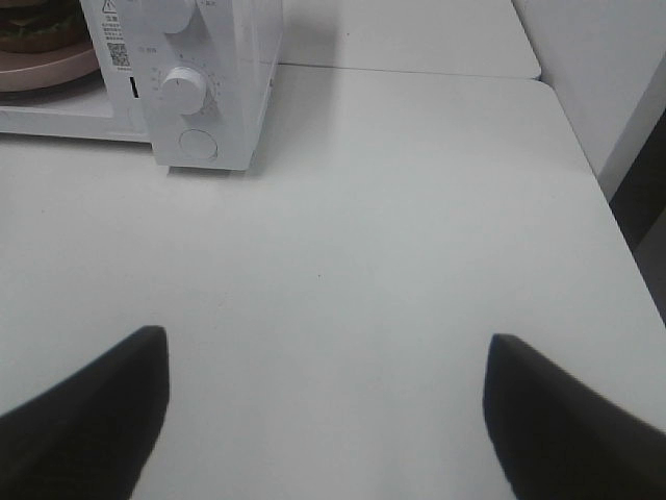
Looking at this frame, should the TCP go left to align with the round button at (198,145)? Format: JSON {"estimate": true}
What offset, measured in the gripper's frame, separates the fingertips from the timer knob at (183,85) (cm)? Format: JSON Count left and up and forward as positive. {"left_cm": 11.8, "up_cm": 3.0, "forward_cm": 35.2}
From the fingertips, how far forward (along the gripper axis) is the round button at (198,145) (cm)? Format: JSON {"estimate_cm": 39.6}
